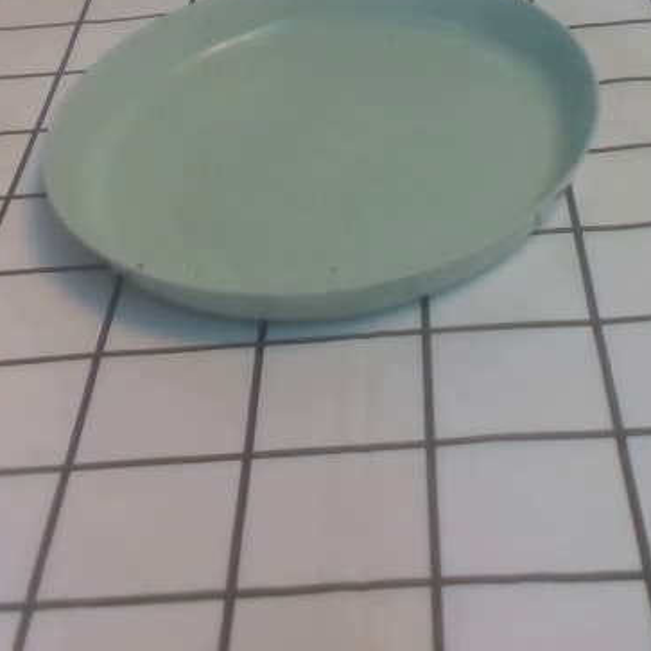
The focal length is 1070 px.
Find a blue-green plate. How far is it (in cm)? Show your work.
Pixel: (320, 140)
Opposite edges: (43, 168), (594, 124)
Span in pixels = √((594 − 43)² + (168 − 124)²) = 553 px
True span ≈ 18.1 cm
Distance from the camera = focal length × true span / span in pixels = 1070 × 18.1 / 553 = 35.0 cm
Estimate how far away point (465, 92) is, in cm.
39.5
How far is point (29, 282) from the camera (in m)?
0.343
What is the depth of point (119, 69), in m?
0.402
